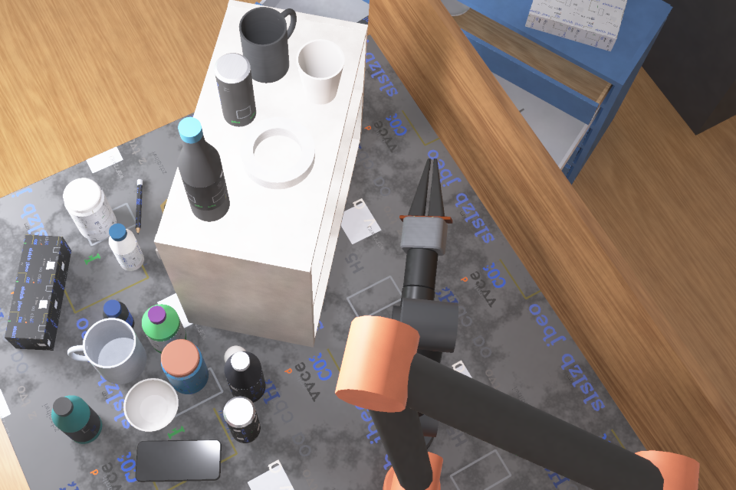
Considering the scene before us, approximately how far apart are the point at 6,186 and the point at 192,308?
3.775ft

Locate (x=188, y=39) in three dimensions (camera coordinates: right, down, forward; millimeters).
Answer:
(-528, -605, 2783)

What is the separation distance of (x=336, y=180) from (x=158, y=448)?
567 millimetres

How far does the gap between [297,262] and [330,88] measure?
0.282 metres

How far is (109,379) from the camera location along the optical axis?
1.690m

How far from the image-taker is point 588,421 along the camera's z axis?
1719mm

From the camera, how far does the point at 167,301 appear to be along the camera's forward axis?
1780mm

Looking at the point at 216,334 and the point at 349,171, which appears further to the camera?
the point at 349,171

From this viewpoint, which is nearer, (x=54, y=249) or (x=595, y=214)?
(x=54, y=249)

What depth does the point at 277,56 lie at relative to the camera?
1.477 m

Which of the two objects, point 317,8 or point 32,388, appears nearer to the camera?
point 32,388

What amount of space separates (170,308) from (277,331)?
194 mm

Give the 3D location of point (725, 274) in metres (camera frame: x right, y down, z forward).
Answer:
(0.962, 0.079, 2.548)

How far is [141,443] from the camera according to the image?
5.463ft

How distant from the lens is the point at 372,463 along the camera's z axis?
1.674m

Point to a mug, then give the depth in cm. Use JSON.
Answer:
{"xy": [112, 351], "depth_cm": 173.4}

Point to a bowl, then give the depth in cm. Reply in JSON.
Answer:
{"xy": [151, 404], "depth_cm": 169.7}

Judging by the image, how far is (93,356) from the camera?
1.695 meters

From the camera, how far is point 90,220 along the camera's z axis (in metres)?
1.737
